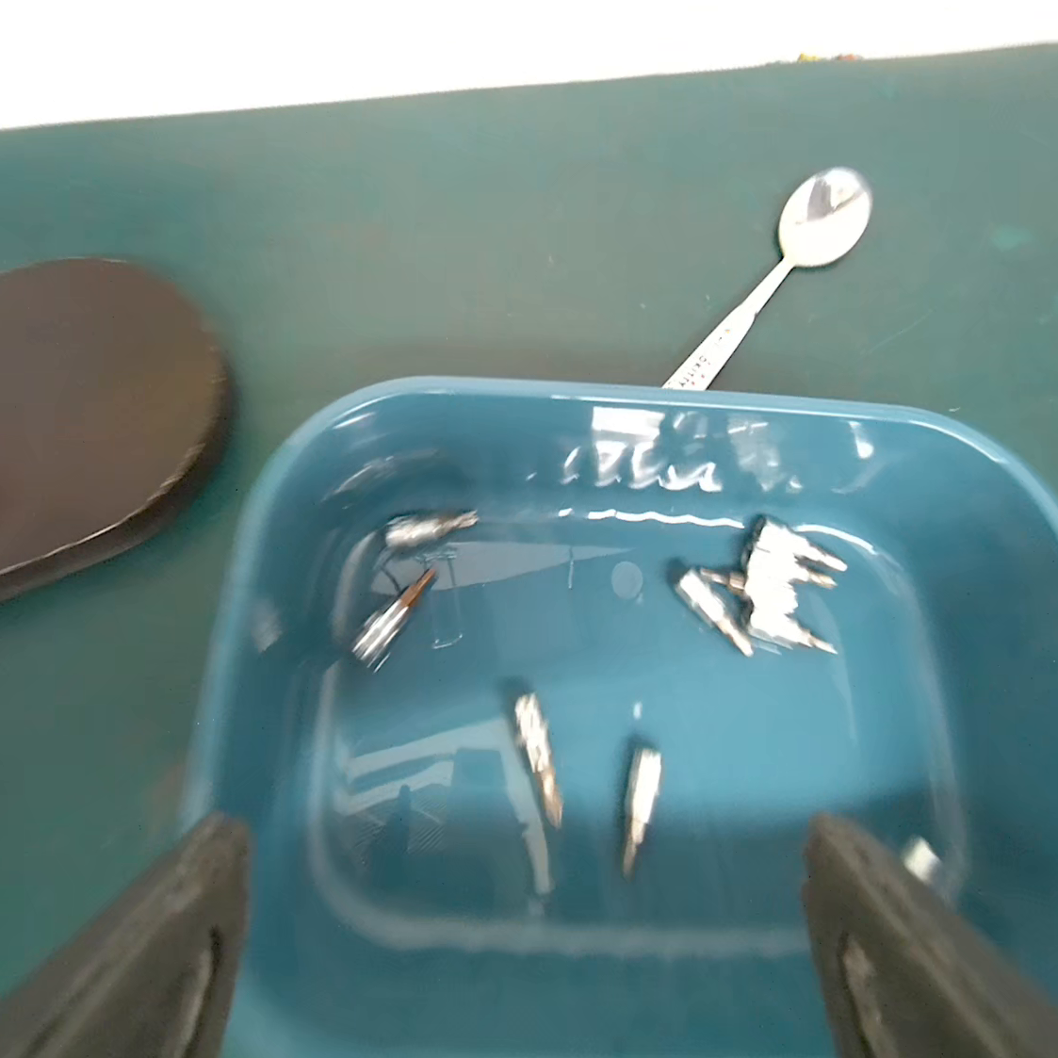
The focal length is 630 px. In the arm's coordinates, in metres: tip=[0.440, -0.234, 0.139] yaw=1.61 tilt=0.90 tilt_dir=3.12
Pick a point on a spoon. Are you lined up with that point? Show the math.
Spoon: at (822, 223)
Where the gripper would land if lowered vertically: (501, 834)
Offset right in the image ≈ 0.145 m
Offset up in the image ≈ 0.238 m
Image right, in the arm's axes = (cos(yaw), sin(yaw)) = (cos(1.61), sin(1.61)) = (-0.039, 0.999)
Image up, in the arm's axes = (-sin(yaw), cos(yaw)) = (-0.999, -0.039)
Move = offset right × image right + offset up × image up = 0.145 × (-0.039, 0.999) + 0.238 × (-0.999, -0.039) = (-0.243, 0.136) m
Goal = tip + move = (0.440, -0.234) + (-0.243, 0.136) = (0.197, -0.098) m
Length of the move = √((-0.243)² + 0.136²) = 0.278 m
Lined up (within 0.02 m)? 0.278 ≥ 0.02, so no
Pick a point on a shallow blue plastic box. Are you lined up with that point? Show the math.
Shallow blue plastic box: at (458, 946)
Where the gripper would land if lowered vertically: (501, 834)
Offset right in the image ≈ -0.013 m
Offset up in the image ≈ -0.029 m
Image right, in the arm's axes = (cos(yaw), sin(yaw)) = (cos(1.61), sin(1.61)) = (-0.039, 0.999)
Image up, in the arm's axes = (-sin(yaw), cos(yaw)) = (-0.999, -0.039)
Move = offset right × image right + offset up × image up = -0.013 × (-0.039, 0.999) + (-0.029) × (-0.999, -0.039) = (0.029, -0.012) m
Goal = tip + move = (0.440, -0.234) + (0.029, -0.012) = (0.469, -0.246) m
Length of the move = √(0.029² + (-0.012)²) = 0.031 m
Lined up (within 0.02 m)? 0.031 ≥ 0.02, so no
